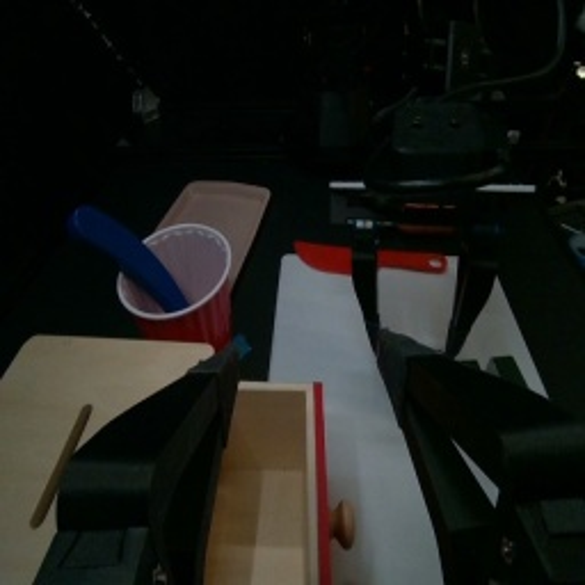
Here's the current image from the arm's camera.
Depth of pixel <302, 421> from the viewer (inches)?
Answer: 9.8
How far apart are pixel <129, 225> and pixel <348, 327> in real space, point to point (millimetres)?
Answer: 350
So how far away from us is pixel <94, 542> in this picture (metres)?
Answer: 0.069
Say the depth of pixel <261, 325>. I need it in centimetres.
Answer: 38.8
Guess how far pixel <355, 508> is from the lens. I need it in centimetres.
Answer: 26.9
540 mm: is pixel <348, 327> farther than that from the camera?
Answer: No.
